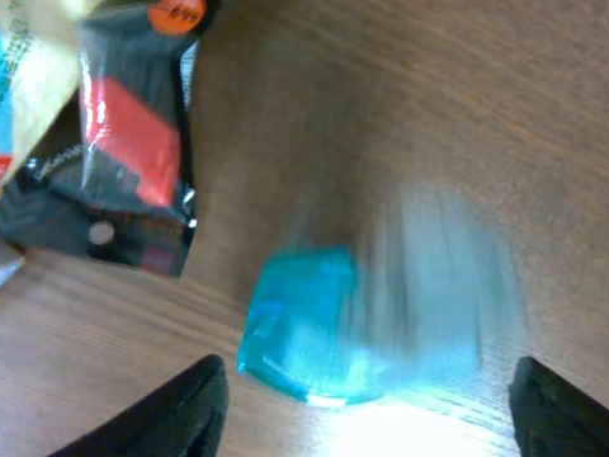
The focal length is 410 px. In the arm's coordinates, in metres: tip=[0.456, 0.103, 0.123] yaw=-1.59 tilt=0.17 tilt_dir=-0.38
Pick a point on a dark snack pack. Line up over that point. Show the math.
Dark snack pack: pixel (98, 202)
Where the gripper would land: (353, 227)
Gap right in the picture ≈ -0.117 m
Gap up in the picture ≈ 0.019 m
Picture right, in the arm's axes = (cos(yaw), sin(yaw)) = (cos(-1.59), sin(-1.59)) = (-0.019, -1.000)
Picture up, in the arm's axes = (-sin(yaw), cos(yaw)) = (1.000, -0.019)
Move = gap right × picture right + gap up × picture up = -0.117 × (-0.019, -1.000) + 0.019 × (1.000, -0.019) = (0.021, 0.117) m
Target = tip + move = (0.456, 0.103) + (0.021, 0.117) = (0.477, 0.220) m
Length of the move = √(0.021² + 0.117²) = 0.119 m
Already lined up (within 0.02 m)? 0.119 ≥ 0.02, so no
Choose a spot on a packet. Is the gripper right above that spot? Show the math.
Packet: pixel (19, 31)
Where the gripper would land: (353, 227)
Gap right in the picture ≈ -0.121 m
Gap up in the picture ≈ 0.087 m
Picture right, in the arm's axes = (cos(yaw), sin(yaw)) = (cos(-1.59), sin(-1.59)) = (-0.019, -1.000)
Picture up, in the arm's axes = (-sin(yaw), cos(yaw)) = (1.000, -0.019)
Move = gap right × picture right + gap up × picture up = -0.121 × (-0.019, -1.000) + 0.087 × (1.000, -0.019) = (0.089, 0.119) m
Target = tip + move = (0.456, 0.103) + (0.089, 0.119) = (0.545, 0.222) m
Length of the move = √(0.089² + 0.119²) = 0.149 m
Lined up (within 0.02 m)? 0.149 ≥ 0.02, so no
